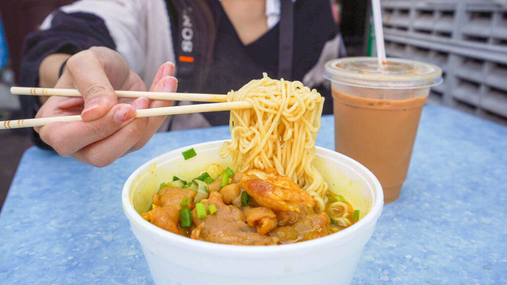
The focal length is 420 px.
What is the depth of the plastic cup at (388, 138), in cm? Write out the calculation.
Endpoints: (387, 58), (386, 202)
Physical size ≈ 12.0 cm
Size in the image = √((387 - 386)² + (202 - 58)²) = 144 px
Depth = focal length · physical size / size in the image = 420 · 12.0 / 144 = 35.0 cm
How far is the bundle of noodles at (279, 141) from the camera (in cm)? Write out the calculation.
Endpoints: (228, 92), (323, 209)
Physical size ≈ 11.2 cm
Size in the image = √((323 - 228)² + (209 - 92)²) = 151 px
Depth = focal length · physical size / size in the image = 420 · 11.2 / 151 = 31.2 cm
